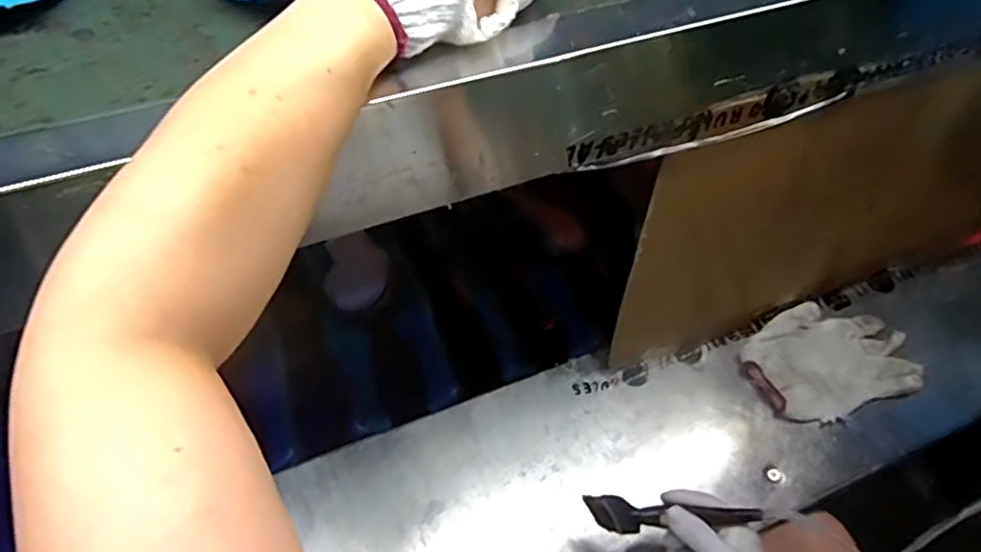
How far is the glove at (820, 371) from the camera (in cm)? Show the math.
Opposite edges: (739, 368), (923, 367)
Actual size across the line of sight ≈ 20.2 cm
Apparent size = √((923 - 739)² + (368 - 367)²) = 184 px
Focal length ≈ 610 px
Distance from the camera = focal length · actual size / apparent size = 610 · 20.2 / 184 = 67.0 cm
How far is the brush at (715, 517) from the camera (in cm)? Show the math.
Opposite edges: (584, 502), (763, 518)
Actual size across the line of sight ≈ 15.2 cm
Apparent size = √((763 - 584)² + (518 - 502)²) = 180 px
Distance from the camera = focal length · actual size / apparent size = 610 · 15.2 / 180 = 51.5 cm
